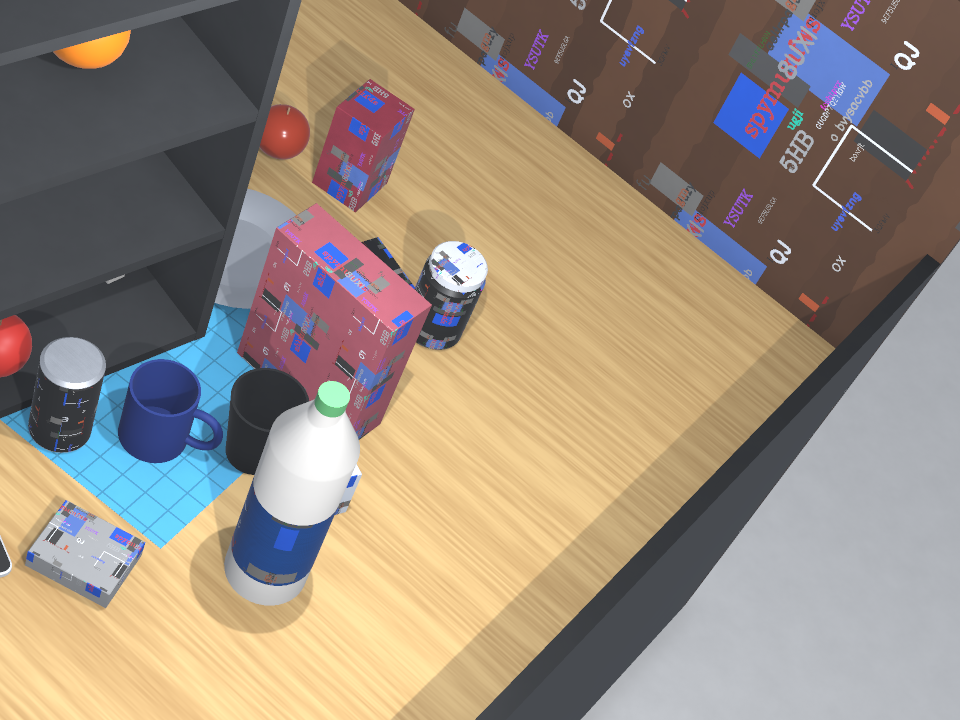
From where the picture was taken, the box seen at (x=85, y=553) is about 1.78 metres away.
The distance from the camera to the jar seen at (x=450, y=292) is 2.04 metres.
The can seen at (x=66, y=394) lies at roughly 1.79 metres from the camera.
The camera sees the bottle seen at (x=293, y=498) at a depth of 1.69 metres.
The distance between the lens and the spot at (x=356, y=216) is 2.22 metres.
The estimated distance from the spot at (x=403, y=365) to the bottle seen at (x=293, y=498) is 0.29 metres.
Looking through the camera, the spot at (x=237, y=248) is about 2.12 metres away.
